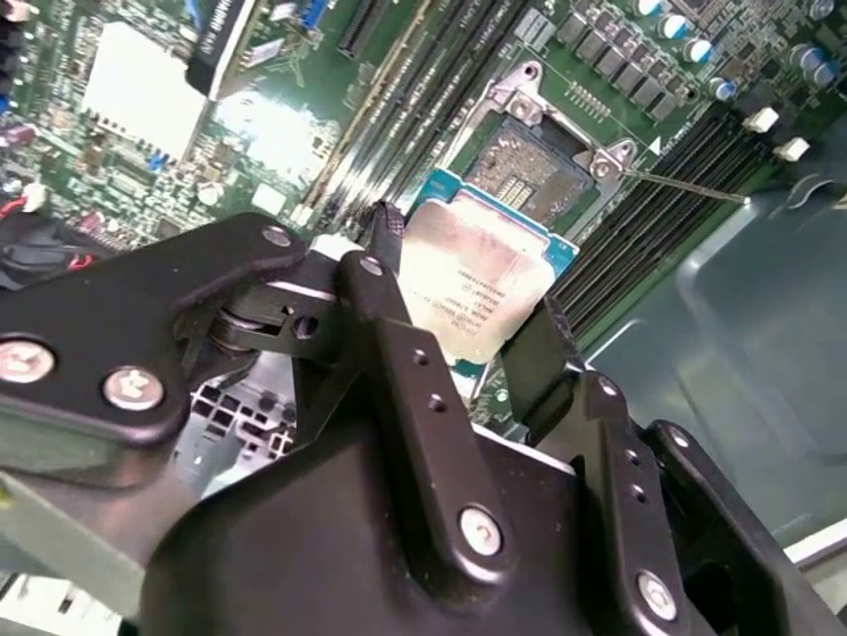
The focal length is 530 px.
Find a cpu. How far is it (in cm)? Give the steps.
Pixel: (482, 284)
Edge pixels: (403, 236), (528, 316)
Size in pixels = √((528 − 403)² + (316 − 236)²) = 148 px
Real size ≈ 4.3 cm
Distance = focal length × real size ÷ size in pixels = 530 × 4.3 ÷ 148 = 15.4 cm
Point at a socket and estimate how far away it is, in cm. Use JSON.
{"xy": [536, 166], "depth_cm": 23.8}
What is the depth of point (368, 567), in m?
0.061
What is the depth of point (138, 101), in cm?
22.4
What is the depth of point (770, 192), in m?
0.238
